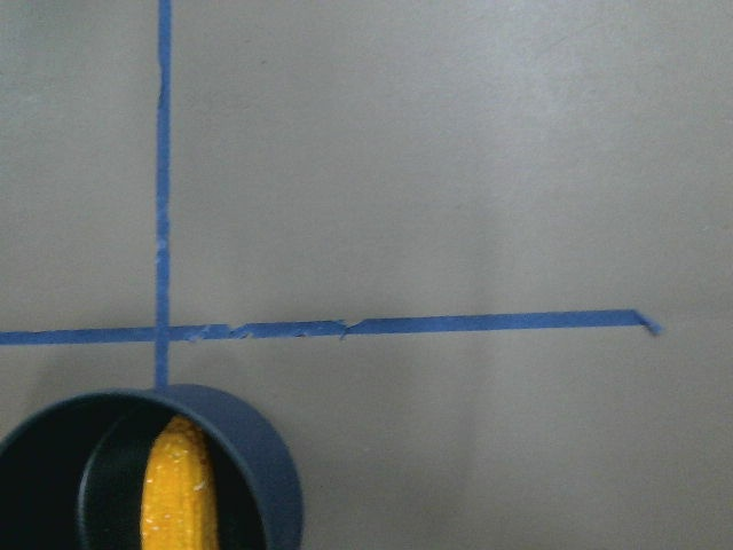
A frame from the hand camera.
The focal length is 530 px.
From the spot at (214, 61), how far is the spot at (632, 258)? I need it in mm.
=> About 317 millimetres.
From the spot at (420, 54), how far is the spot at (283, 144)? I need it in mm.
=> About 113 millimetres.
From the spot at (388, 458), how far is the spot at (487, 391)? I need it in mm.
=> About 77 millimetres.
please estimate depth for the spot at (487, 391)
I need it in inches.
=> I'd estimate 13 inches.
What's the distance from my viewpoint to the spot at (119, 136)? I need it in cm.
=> 39 centimetres from the camera.
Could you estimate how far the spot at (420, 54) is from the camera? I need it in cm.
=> That's 36 centimetres.
